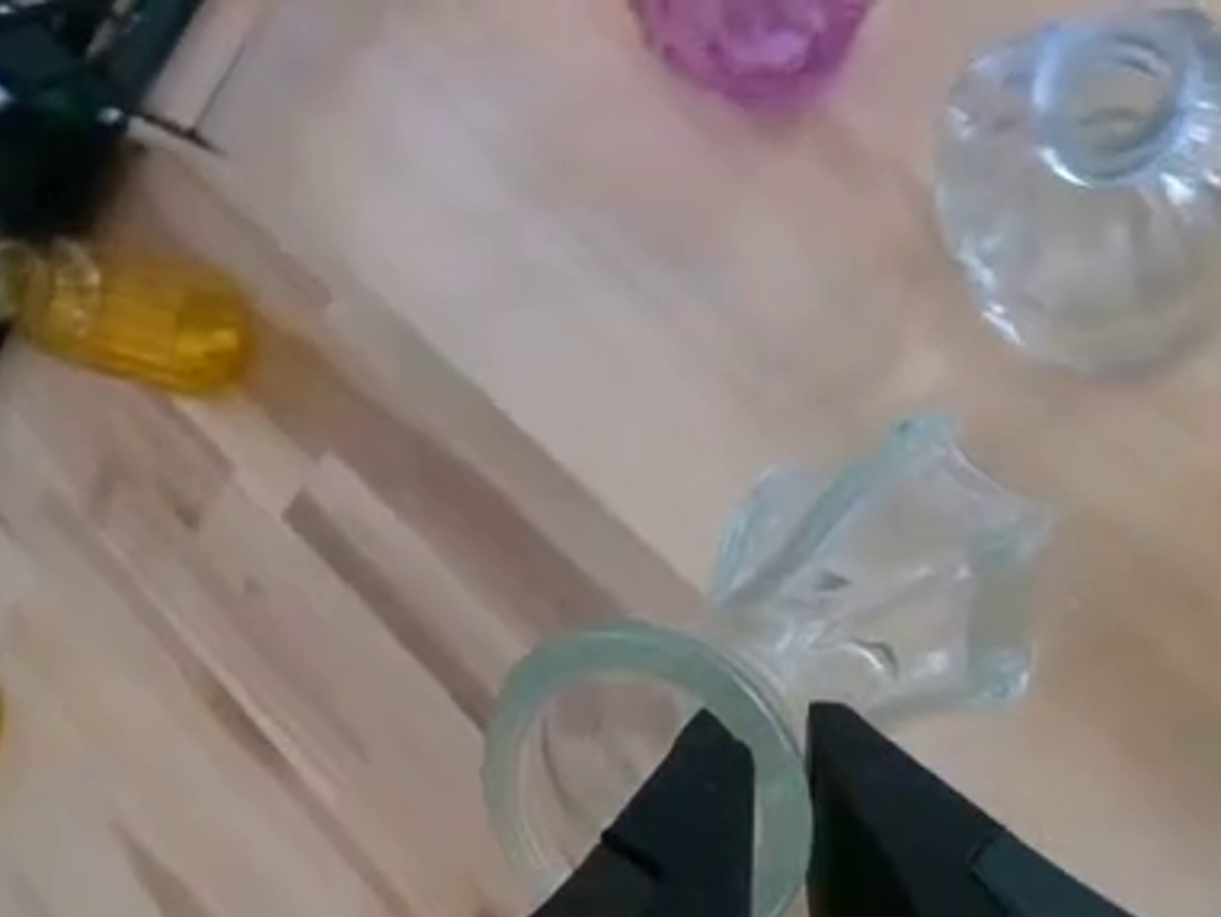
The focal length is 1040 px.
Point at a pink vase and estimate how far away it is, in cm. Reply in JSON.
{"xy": [759, 49], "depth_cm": 23.5}
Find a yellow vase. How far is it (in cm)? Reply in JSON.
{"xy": [148, 321], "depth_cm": 46.9}
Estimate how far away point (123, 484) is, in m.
0.553
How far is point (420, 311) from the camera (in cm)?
31.5
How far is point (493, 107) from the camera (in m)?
0.307
